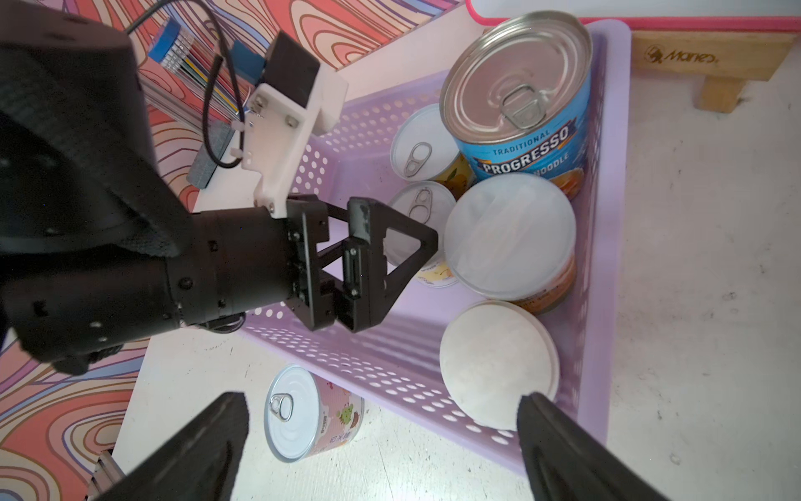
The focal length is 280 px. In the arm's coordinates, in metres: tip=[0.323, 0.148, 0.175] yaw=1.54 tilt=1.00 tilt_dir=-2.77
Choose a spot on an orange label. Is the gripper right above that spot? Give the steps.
Orange label: pixel (551, 292)
Going straight down, the gripper lands at: (469, 399)
Offset right in the picture: about 0.054 m
Offset up in the picture: about 0.057 m
Picture right, in the arm's axes = (cos(yaw), sin(yaw)) = (cos(1.54), sin(1.54)) = (0.031, 1.000)
Picture up, in the arm's axes = (-sin(yaw), cos(yaw)) = (-1.000, 0.031)
Move = offset right * picture right + offset up * picture up = 0.054 * (0.031, 1.000) + 0.057 * (-1.000, 0.031) = (-0.055, 0.056) m
Goal = tip + move = (0.323, 0.148) + (-0.055, 0.056) = (0.268, 0.204) m
Distance to move = sqrt((-0.055)^2 + 0.056^2) = 0.078 m
Lined up (within 0.02 m)? 0.078 >= 0.02, so no
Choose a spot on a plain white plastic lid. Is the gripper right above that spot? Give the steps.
Plain white plastic lid: pixel (493, 360)
Going straight down, the gripper lands at: (469, 399)
Offset right in the picture: about 0.016 m
Offset up in the picture: about 0.021 m
Picture right, in the arm's axes = (cos(yaw), sin(yaw)) = (cos(1.54), sin(1.54)) = (0.031, 1.000)
Picture up, in the arm's axes = (-sin(yaw), cos(yaw)) = (-1.000, 0.031)
Move = offset right * picture right + offset up * picture up = 0.016 * (0.031, 1.000) + 0.021 * (-1.000, 0.031) = (-0.021, 0.017) m
Goal = tip + move = (0.323, 0.148) + (-0.021, 0.017) = (0.302, 0.165) m
Distance to move = sqrt((-0.021)^2 + 0.017^2) = 0.027 m
Lined up (within 0.02 m)? 0.027 >= 0.02, so no
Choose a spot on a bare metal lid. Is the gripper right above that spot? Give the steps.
Bare metal lid: pixel (491, 82)
Going straight down, the gripper lands at: (469, 399)
Offset right in the picture: about 0.047 m
Offset up in the picture: about 0.176 m
Picture right, in the arm's axes = (cos(yaw), sin(yaw)) = (cos(1.54), sin(1.54)) = (0.031, 1.000)
Picture up, in the arm's axes = (-sin(yaw), cos(yaw)) = (-1.000, 0.031)
Move = offset right * picture right + offset up * picture up = 0.047 * (0.031, 1.000) + 0.176 * (-1.000, 0.031) = (-0.175, 0.052) m
Goal = tip + move = (0.323, 0.148) + (-0.175, 0.052) = (0.148, 0.200) m
Distance to move = sqrt((-0.175)^2 + 0.052^2) = 0.183 m
Lined up (within 0.02 m)? 0.183 >= 0.02, so no
